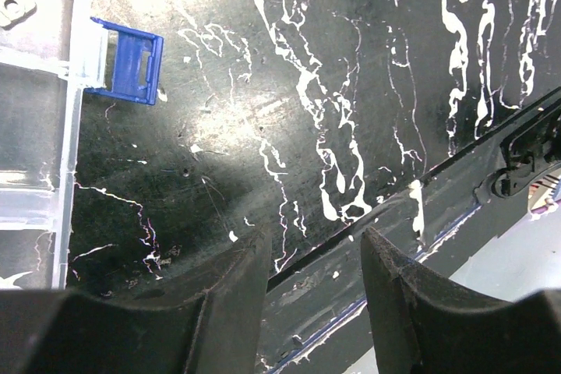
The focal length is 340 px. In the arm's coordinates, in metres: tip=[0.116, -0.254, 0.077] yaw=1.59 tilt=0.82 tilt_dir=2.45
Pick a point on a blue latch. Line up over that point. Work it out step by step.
Blue latch: at (128, 63)
Spot straight below the gripper: (254, 195)
Gap right in the picture ≈ -0.059 m
Gap up in the picture ≈ 0.069 m
Picture right, in the arm's axes = (cos(yaw), sin(yaw)) = (cos(1.59), sin(1.59)) = (-0.019, 1.000)
Picture up, in the arm's axes = (-sin(yaw), cos(yaw)) = (-1.000, -0.019)
Move = gap right · picture right + gap up · picture up = -0.059 · (-0.019, 1.000) + 0.069 · (-1.000, -0.019) = (-0.068, -0.060) m
Target = tip + move = (0.116, -0.254) + (-0.068, -0.060) = (0.048, -0.314) m
Length of the move = √((-0.068)² + (-0.060)²) = 0.091 m
Lined up before moving (within 0.02 m)? 0.091 ≥ 0.02, so no
